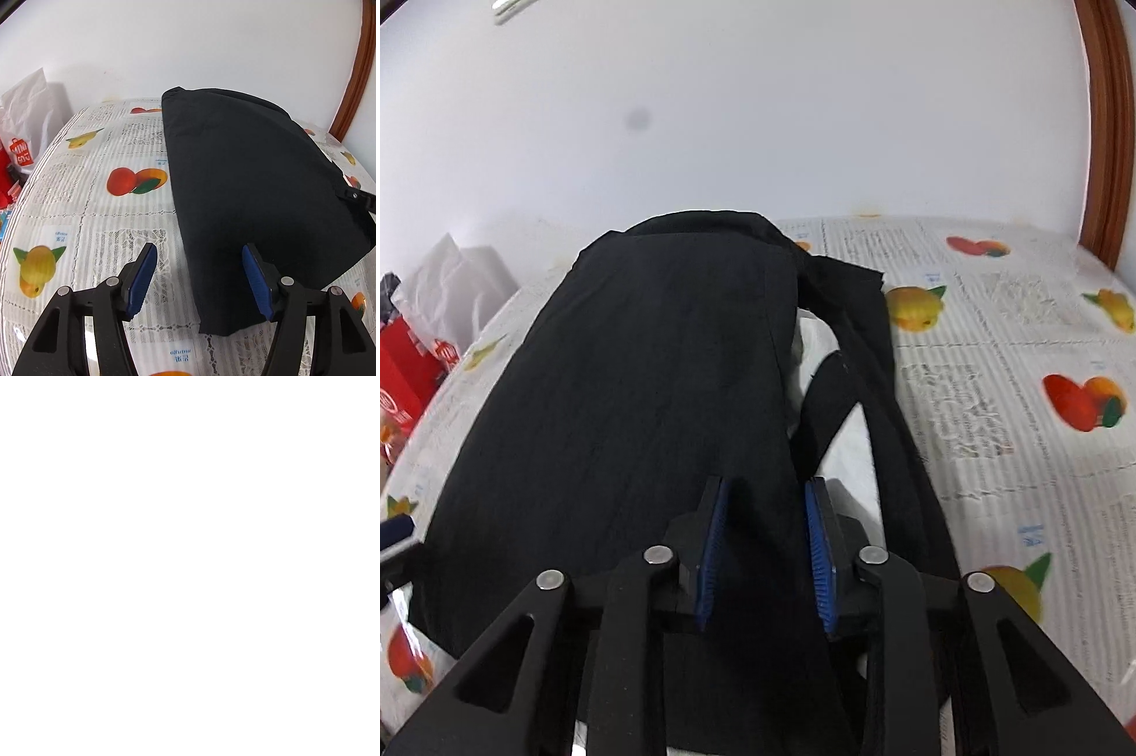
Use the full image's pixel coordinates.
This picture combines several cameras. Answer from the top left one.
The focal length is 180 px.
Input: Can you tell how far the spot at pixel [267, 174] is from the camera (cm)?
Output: ~16.5 centimetres
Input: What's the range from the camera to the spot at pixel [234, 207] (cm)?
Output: ~14.1 centimetres
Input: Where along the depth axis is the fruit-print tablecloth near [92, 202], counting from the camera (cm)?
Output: ~19.3 centimetres
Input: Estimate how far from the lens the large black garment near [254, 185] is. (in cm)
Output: ~15.5 centimetres
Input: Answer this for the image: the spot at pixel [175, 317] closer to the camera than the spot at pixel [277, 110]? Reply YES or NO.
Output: YES
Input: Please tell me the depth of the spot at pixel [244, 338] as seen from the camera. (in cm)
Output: ~10.6 centimetres
